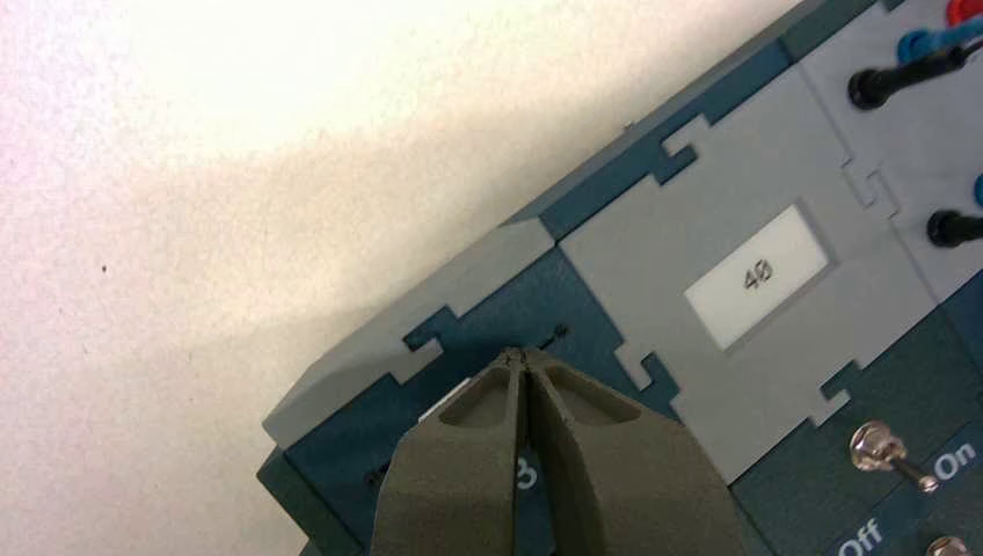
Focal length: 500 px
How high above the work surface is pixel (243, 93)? 0.0 cm
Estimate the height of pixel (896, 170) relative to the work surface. 8.9 cm
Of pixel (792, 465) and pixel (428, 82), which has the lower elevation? Pixel (428, 82)
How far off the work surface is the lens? 23.5 cm
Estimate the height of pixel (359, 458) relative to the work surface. 8.9 cm
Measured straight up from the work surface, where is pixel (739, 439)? 8.8 cm
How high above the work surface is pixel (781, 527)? 8.9 cm
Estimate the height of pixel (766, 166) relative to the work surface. 8.9 cm
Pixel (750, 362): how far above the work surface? 8.8 cm
